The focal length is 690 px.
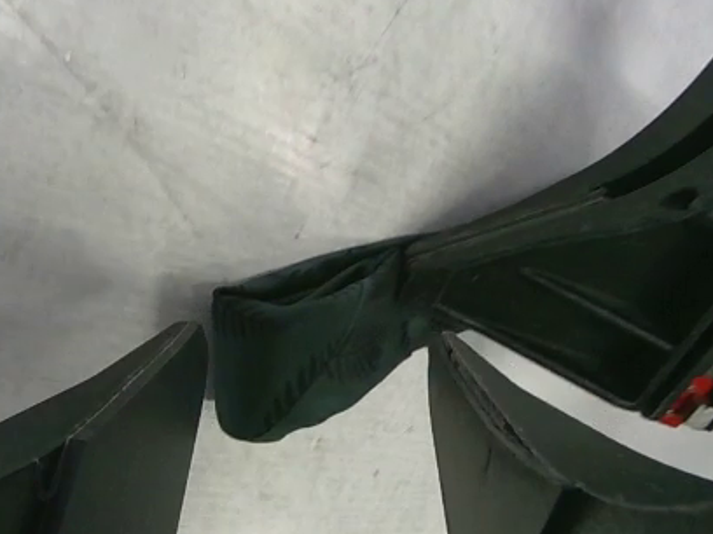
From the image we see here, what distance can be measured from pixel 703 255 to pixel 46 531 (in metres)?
0.180

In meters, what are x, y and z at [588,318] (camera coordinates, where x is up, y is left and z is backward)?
(-0.015, -0.068, -0.204)

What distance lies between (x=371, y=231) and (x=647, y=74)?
0.170 metres

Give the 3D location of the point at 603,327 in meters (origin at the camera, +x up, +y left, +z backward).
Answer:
(-0.018, -0.073, -0.204)

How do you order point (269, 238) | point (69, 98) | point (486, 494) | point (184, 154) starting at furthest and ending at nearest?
point (269, 238)
point (184, 154)
point (69, 98)
point (486, 494)

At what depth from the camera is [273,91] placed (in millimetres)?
171

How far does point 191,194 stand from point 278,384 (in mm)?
51

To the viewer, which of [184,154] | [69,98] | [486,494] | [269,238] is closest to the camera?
[486,494]

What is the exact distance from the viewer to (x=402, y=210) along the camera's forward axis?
217mm

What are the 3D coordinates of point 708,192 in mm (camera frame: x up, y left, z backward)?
(19, -91, -179)

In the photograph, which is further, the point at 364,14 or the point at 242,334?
the point at 364,14

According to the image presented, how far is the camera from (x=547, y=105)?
0.256 metres

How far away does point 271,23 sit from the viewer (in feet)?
0.543

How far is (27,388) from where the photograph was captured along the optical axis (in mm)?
148

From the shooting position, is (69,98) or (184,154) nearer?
(69,98)

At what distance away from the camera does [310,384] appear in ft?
0.583

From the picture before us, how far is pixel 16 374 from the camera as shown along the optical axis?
14.6 centimetres

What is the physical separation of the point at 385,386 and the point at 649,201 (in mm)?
103

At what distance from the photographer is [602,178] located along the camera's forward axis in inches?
8.17

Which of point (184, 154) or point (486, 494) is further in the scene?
point (184, 154)

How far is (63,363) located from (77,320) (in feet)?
0.035

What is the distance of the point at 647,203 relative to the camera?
0.188 metres

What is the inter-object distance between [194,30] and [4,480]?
114 millimetres
